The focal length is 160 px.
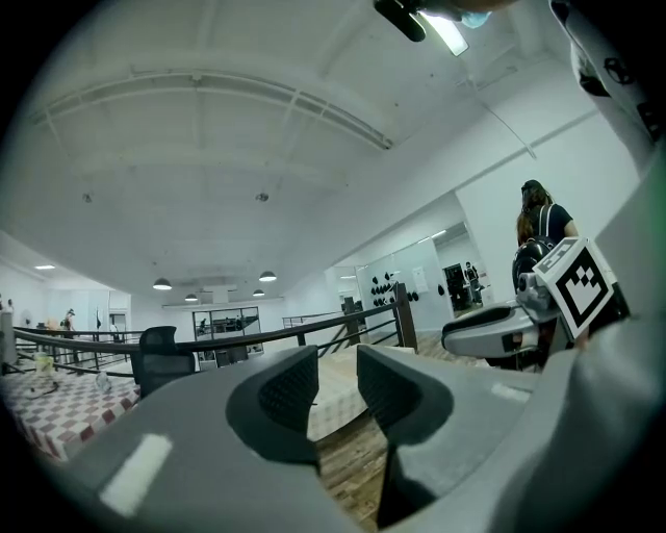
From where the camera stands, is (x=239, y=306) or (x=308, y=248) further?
(x=239, y=306)

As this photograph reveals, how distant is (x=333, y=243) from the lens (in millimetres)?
3320

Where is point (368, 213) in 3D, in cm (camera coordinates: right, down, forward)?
(58.6, -93.3, 256.4)

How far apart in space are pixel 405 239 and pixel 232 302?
20.560ft

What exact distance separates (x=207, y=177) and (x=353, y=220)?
267.4 centimetres

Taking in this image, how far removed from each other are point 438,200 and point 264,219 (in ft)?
11.13

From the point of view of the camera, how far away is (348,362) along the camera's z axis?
0.98m

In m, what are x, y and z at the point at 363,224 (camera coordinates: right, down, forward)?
(0.509, -0.772, 2.655)

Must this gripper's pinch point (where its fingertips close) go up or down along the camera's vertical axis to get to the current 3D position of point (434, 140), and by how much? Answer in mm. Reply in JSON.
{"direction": "up", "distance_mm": 1784}

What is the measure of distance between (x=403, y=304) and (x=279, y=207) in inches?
120.87

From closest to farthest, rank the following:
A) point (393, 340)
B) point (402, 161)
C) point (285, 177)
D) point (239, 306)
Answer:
point (402, 161), point (285, 177), point (393, 340), point (239, 306)

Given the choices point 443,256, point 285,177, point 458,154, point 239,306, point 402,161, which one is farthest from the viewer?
point 239,306

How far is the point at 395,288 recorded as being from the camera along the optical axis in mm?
2271

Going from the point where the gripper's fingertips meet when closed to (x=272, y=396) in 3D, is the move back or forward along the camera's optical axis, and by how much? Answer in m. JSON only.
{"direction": "back", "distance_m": 0.048}

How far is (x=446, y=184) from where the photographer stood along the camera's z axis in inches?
60.47

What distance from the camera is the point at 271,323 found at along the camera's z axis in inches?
221.20

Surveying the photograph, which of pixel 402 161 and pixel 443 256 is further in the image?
pixel 443 256

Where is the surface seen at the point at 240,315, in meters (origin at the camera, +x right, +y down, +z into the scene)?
(-3.579, 1.815, 5.389)

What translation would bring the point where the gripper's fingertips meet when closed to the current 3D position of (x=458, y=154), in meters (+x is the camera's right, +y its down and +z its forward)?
(1.480, -1.426, 1.239)

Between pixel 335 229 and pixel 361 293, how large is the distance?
2678mm

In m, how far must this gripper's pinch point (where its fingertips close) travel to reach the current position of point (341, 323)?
1.53

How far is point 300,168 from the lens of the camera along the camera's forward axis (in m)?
2.47

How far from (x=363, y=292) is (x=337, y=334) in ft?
7.84

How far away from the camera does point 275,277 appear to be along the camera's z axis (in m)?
4.24

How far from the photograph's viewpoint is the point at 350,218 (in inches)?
114.31

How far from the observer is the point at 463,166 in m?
1.34

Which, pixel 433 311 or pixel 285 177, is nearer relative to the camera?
pixel 285 177
